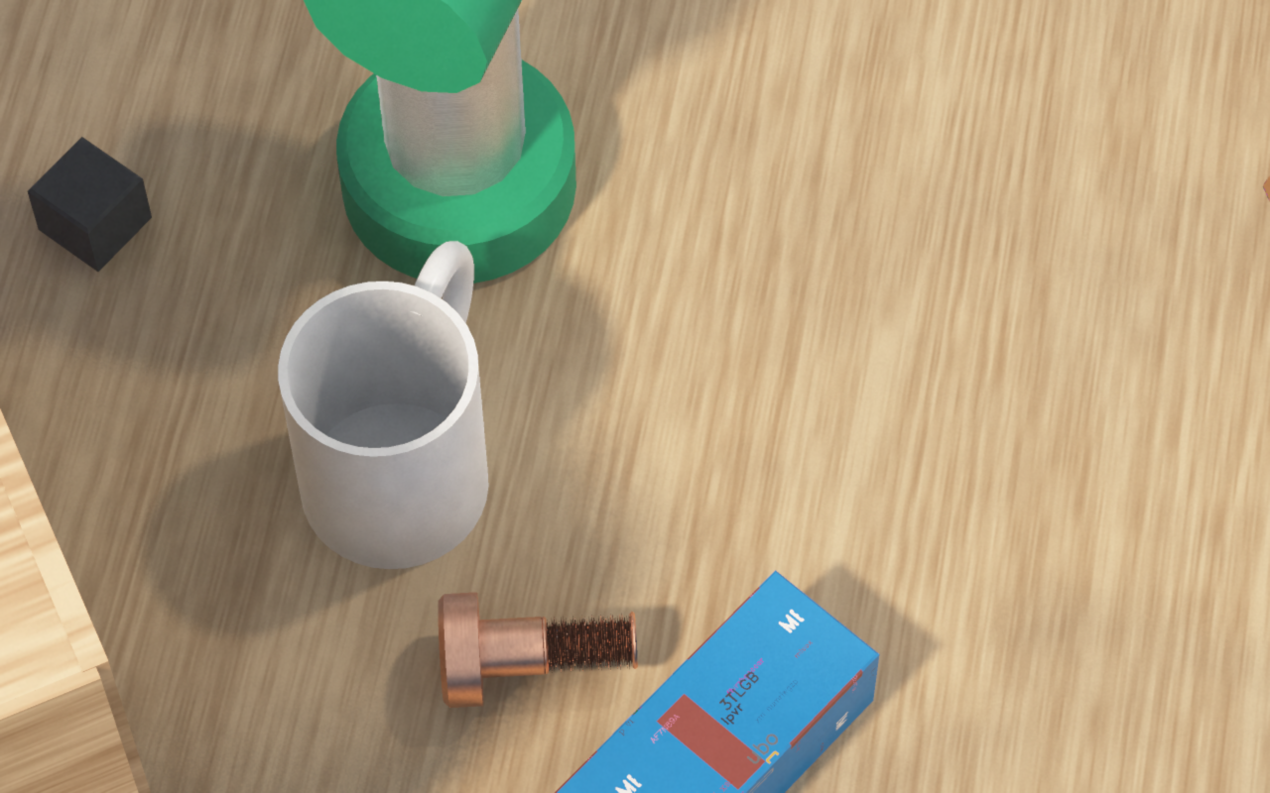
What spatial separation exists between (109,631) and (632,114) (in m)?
0.273

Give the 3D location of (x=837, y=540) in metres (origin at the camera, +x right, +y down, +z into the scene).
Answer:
(0.070, 0.050, 1.243)

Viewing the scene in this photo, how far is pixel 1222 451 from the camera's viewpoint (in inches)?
49.55

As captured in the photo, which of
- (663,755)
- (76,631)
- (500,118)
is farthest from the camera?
(500,118)

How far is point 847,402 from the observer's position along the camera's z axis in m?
1.268

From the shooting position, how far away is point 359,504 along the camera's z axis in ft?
3.927

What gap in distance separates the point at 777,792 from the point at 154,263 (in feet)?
0.990

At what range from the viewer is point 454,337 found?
1.198 metres

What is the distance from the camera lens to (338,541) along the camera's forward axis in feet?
4.039

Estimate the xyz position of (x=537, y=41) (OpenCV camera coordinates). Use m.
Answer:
(-0.036, -0.132, 1.342)

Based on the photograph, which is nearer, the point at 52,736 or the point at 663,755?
the point at 52,736

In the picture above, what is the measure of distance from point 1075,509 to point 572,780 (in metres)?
0.211

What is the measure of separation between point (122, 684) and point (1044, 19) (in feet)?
1.383

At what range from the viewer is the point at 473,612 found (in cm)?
119.0

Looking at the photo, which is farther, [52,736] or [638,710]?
[638,710]

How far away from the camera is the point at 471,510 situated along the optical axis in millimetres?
1234

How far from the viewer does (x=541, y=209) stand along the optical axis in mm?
1270
